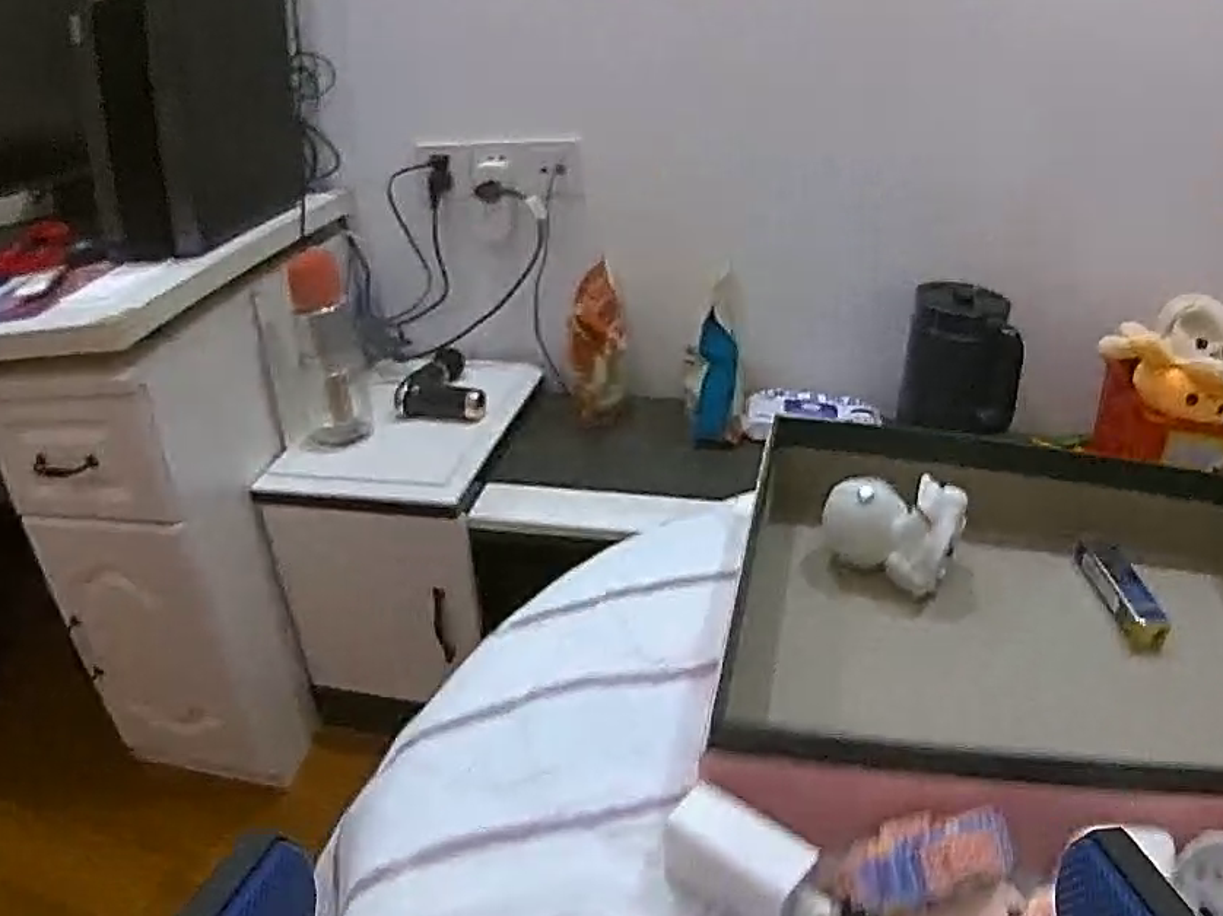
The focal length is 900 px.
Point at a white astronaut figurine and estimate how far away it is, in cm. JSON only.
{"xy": [873, 530], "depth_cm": 42.8}
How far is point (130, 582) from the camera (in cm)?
99.5
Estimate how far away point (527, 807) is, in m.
0.331
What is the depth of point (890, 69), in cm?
102.8
